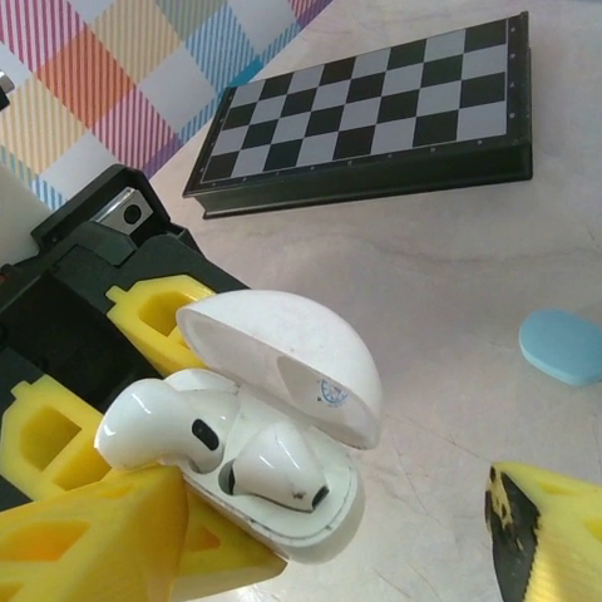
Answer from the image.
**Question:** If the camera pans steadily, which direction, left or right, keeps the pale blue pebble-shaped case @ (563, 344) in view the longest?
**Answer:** right

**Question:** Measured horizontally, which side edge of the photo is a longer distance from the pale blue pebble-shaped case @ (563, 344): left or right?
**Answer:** left

